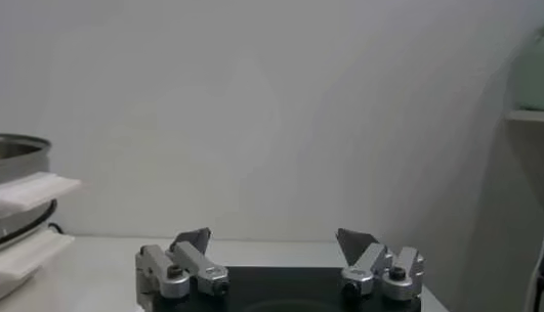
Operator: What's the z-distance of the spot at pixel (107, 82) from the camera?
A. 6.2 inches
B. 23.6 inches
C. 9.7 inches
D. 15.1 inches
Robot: B. 23.6 inches
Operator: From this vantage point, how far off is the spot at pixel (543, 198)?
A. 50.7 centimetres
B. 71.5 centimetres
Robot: B. 71.5 centimetres
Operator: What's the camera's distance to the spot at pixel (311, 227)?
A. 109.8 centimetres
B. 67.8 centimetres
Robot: B. 67.8 centimetres
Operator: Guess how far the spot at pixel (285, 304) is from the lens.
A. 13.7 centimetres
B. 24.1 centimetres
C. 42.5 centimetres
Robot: A. 13.7 centimetres
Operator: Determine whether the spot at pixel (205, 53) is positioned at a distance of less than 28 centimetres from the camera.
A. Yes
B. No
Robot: B. No
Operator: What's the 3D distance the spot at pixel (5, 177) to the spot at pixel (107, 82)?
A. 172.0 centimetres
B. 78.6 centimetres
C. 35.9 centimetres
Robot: C. 35.9 centimetres
